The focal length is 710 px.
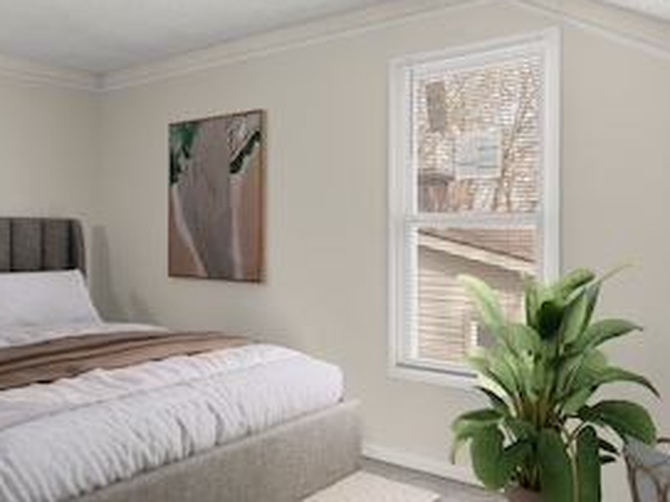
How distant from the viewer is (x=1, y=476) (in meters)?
1.87

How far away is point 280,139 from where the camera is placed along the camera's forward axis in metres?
4.15

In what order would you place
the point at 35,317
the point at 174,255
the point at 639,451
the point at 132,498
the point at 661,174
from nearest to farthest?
the point at 132,498
the point at 639,451
the point at 661,174
the point at 35,317
the point at 174,255

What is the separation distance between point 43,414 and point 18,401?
11 cm

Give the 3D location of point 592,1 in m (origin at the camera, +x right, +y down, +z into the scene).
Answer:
(1.03, -1.06, 3.31)

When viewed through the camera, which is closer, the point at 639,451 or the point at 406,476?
the point at 639,451

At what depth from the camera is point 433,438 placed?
375 cm

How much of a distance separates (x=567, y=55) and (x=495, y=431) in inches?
65.7

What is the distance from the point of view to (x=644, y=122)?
327 cm

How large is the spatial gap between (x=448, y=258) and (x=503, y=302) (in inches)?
13.0

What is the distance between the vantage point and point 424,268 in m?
3.86

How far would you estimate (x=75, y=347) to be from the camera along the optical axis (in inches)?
119

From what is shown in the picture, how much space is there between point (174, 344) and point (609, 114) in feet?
6.97

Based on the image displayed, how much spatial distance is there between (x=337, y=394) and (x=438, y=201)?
3.63 feet

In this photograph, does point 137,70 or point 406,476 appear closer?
point 406,476

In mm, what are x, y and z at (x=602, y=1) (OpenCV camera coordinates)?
(1049, -1036, 3253)

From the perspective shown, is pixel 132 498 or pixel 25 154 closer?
pixel 132 498

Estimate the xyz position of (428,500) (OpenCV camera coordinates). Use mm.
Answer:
(378, 1117, 3361)

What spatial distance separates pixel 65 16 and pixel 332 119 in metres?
1.58

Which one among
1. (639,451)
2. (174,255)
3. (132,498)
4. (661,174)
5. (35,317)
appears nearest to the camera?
(132,498)

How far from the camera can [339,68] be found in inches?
156

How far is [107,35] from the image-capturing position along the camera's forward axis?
13.2 ft

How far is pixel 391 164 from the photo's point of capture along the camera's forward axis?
12.5 feet
